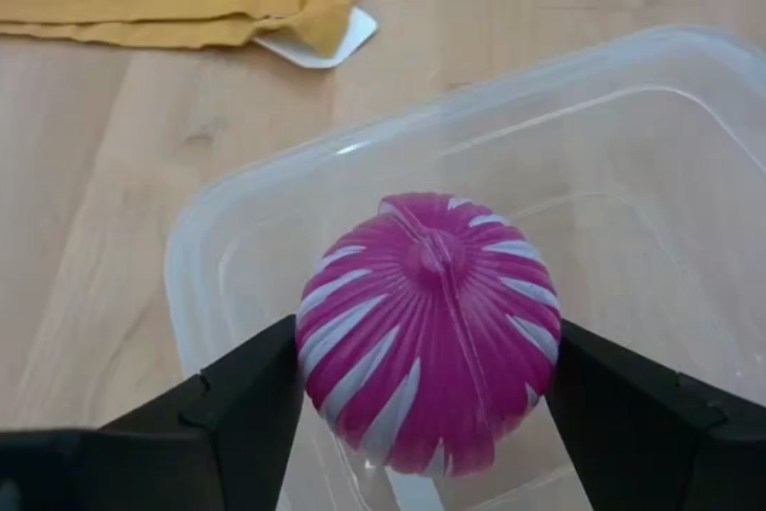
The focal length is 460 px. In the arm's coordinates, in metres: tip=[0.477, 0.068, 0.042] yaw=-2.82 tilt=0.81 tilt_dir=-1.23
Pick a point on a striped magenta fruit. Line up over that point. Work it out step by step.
Striped magenta fruit: at (430, 324)
Where the gripper would land: (427, 340)
Error right in the picture: about -0.001 m
Error up in the picture: about -0.006 m (measured in the arm's xy plane; from this camera angle, the point appears above the landing spot)
Picture right, in the arm's axes = (cos(yaw), sin(yaw)) = (cos(-2.82), sin(-2.82)) = (-0.949, -0.316)
Picture up, in the arm's axes = (-sin(yaw), cos(yaw)) = (0.316, -0.949)
Move = error right * picture right + error up * picture up = -0.001 * (-0.949, -0.316) + (-0.006) * (0.316, -0.949) = (-0.001, 0.006) m
Target = tip + move = (0.477, 0.068) + (-0.001, 0.006) = (0.476, 0.074) m
Length of the move = sqrt((-0.001)^2 + 0.006^2) = 0.006 m
Lined up before moving (within 0.02 m)? 0.006 < 0.02, so yes
